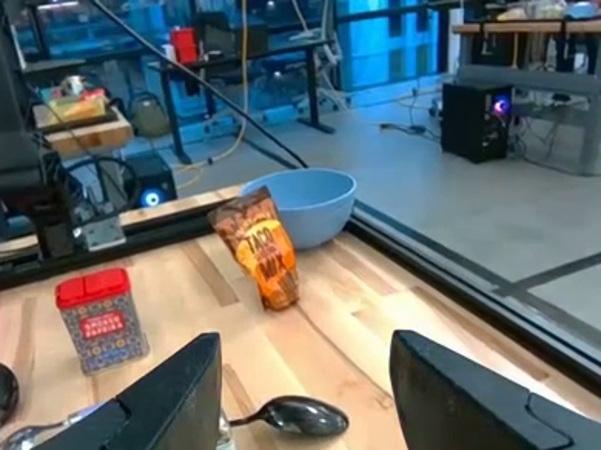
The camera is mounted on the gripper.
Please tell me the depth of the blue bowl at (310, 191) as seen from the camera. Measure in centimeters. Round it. approximately 70 centimeters
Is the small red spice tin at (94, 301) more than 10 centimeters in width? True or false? false
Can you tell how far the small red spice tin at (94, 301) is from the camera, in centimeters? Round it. approximately 44 centimeters
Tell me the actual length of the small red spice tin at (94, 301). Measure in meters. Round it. approximately 0.09 meters
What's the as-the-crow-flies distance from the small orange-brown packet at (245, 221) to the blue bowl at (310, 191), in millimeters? approximately 219 millimeters
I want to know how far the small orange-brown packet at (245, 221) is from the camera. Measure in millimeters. approximately 509 millimeters
